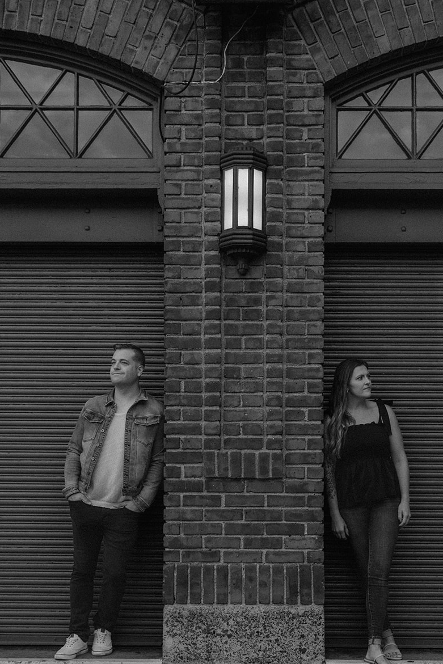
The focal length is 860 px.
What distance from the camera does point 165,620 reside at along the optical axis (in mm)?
5211

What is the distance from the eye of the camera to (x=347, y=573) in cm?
563

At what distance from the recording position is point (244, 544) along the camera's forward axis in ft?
17.2

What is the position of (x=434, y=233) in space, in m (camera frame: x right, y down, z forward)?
(1.41, -0.65, 5.66)

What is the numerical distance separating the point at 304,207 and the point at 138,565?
99.6 inches

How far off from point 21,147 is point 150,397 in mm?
1858

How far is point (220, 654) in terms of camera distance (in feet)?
17.0

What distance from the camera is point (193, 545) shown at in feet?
17.2

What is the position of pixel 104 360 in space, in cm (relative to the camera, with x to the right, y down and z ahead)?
(-78, 19, 580)

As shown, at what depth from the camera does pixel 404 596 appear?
563cm

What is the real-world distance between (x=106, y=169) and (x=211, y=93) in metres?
0.85

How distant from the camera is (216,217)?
5322mm

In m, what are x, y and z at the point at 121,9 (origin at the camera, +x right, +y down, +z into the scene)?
(-0.63, -2.03, 5.38)

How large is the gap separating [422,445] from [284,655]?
1.58 metres

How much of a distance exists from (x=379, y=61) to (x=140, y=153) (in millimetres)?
1658

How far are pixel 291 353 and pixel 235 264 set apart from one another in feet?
2.12

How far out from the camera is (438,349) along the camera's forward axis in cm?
571

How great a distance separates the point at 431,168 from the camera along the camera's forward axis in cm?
556
